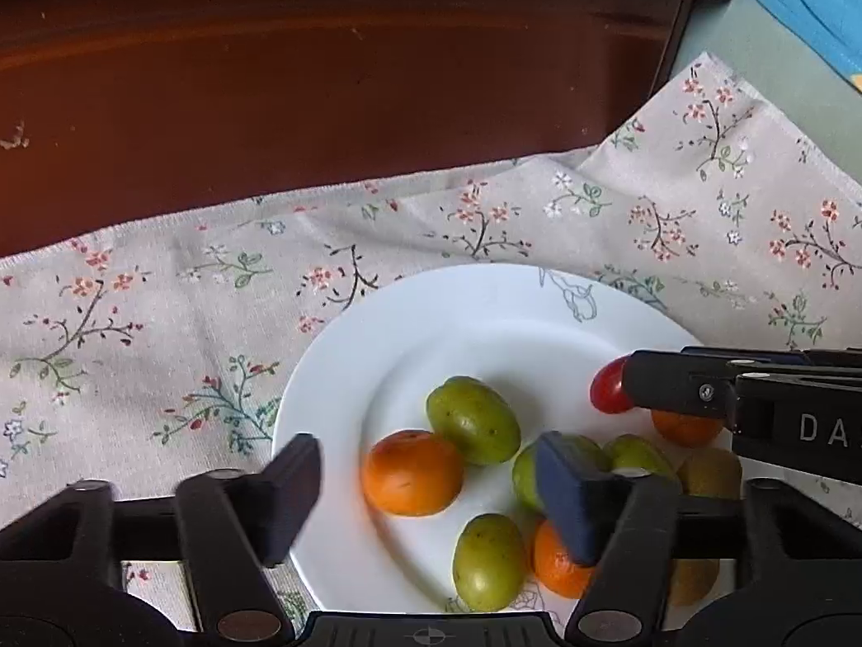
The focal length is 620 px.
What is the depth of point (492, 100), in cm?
32.5
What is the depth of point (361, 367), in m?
0.237
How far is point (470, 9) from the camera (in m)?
0.276
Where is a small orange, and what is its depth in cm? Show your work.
Position in the image: (409, 470)
Endpoints: (360, 473), (463, 473)
Size in pixels = 463 - 360 = 103 px
Real size ≈ 3.3 cm
Depth = focal length · real size / size in pixels = 620 · 3.3 / 103 = 19.9 cm
